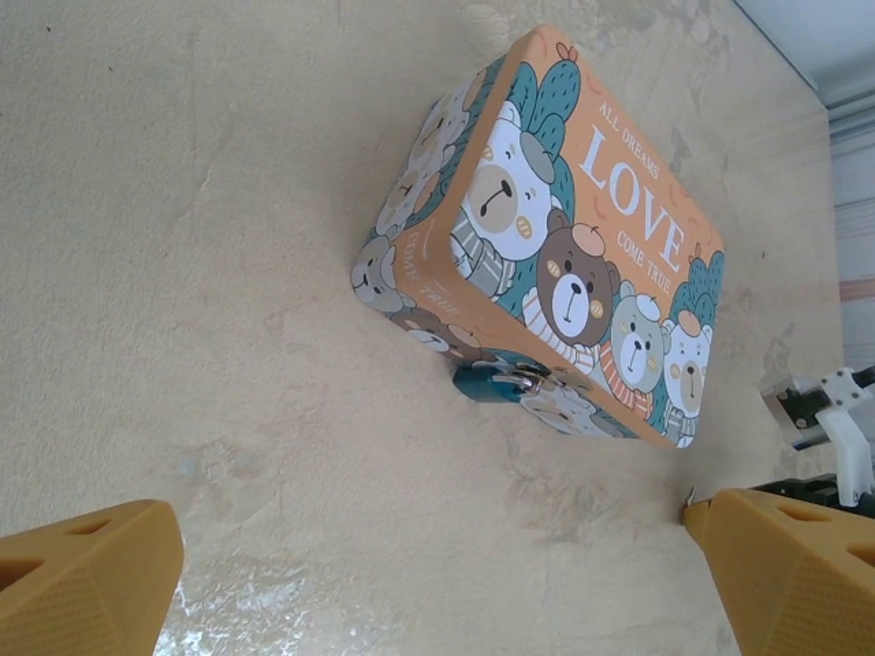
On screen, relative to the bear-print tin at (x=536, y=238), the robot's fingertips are lower.
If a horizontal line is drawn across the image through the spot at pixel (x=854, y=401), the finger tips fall below it.
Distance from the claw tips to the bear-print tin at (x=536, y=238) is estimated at 135 mm.
